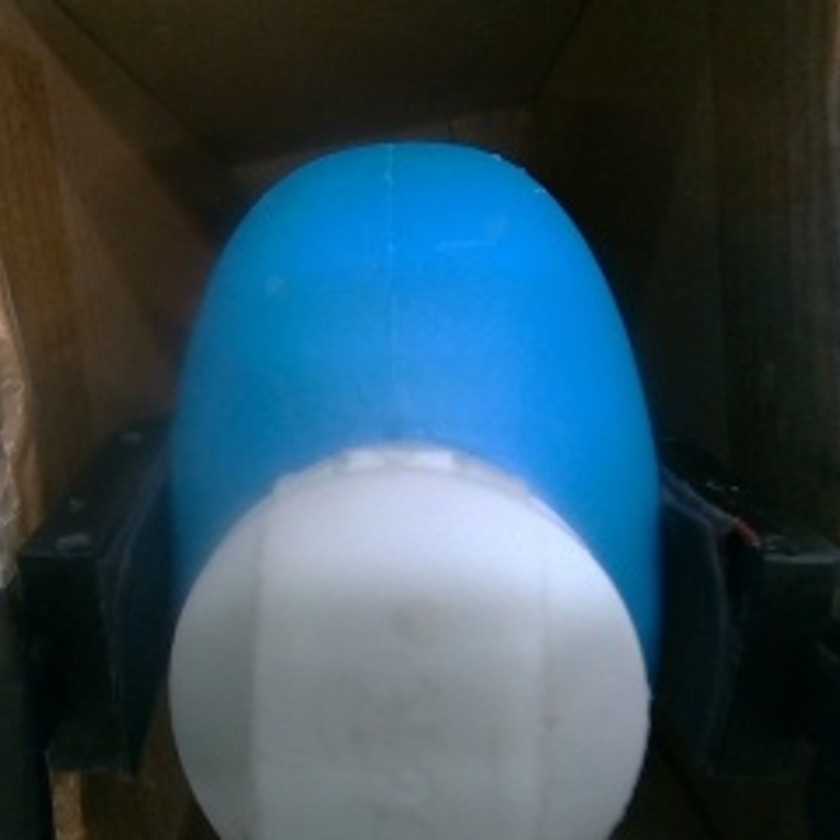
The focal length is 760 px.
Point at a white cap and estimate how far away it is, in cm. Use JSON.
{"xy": [411, 691], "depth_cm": 6.0}
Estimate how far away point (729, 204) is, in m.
0.10
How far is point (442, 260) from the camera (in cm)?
7.9
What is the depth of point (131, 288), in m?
0.11
